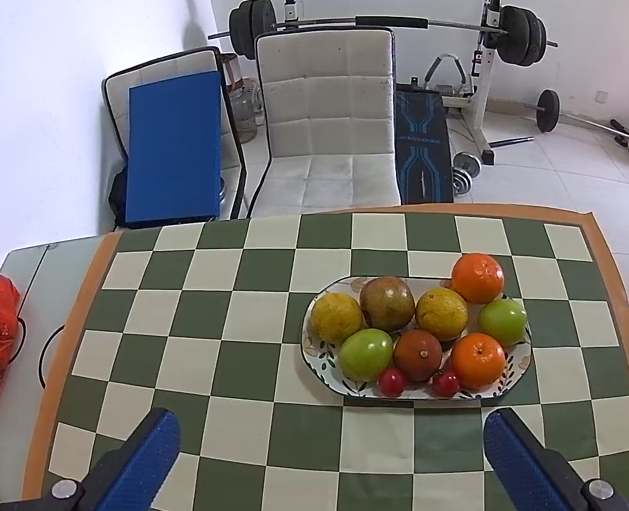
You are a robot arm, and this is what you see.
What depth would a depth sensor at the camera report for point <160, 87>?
959 millimeters
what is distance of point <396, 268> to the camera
501 millimeters
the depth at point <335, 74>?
997 millimeters
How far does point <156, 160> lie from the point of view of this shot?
997 millimeters
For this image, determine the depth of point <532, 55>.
1373 millimeters
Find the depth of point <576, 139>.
1965 millimeters
